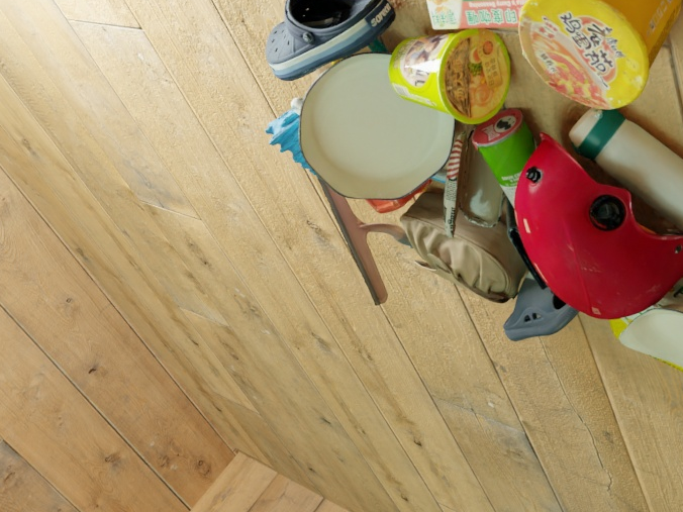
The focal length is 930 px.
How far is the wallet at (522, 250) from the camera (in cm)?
127.3
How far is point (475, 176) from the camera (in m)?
1.204
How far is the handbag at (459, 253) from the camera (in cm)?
138.6
